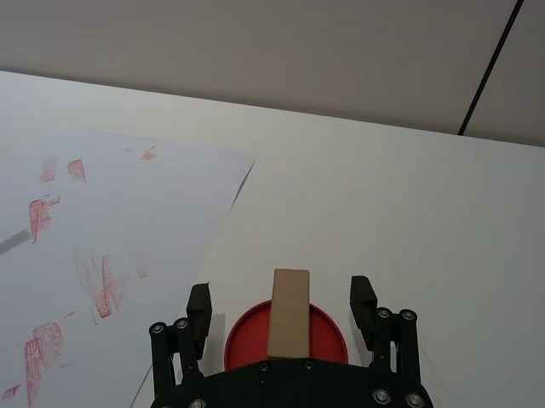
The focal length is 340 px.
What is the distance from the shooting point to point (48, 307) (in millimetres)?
208

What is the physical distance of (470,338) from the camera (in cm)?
19.0

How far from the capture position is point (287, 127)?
0.330 metres

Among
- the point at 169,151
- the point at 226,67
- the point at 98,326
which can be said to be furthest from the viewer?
the point at 226,67

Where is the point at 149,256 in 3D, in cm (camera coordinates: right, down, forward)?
(-8.6, 3.6, 23.1)

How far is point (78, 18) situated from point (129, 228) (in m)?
0.279

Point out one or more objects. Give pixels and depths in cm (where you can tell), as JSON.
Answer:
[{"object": "paper", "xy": [129, 213], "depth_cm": 25.7}, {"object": "stamp", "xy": [289, 312]}]

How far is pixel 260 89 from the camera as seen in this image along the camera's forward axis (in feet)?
1.177

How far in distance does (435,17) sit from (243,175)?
0.658ft

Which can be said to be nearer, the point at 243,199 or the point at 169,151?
the point at 243,199

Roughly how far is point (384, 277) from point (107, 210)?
0.688 ft

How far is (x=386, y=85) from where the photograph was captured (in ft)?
1.030

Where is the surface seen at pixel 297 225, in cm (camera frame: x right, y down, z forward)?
(1.8, 1.6, 24.7)

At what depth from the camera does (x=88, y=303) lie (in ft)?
0.685

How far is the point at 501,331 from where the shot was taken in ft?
0.630

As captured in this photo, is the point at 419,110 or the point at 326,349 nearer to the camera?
the point at 326,349

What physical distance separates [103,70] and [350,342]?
1.344 ft

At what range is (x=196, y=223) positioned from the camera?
24.9 centimetres
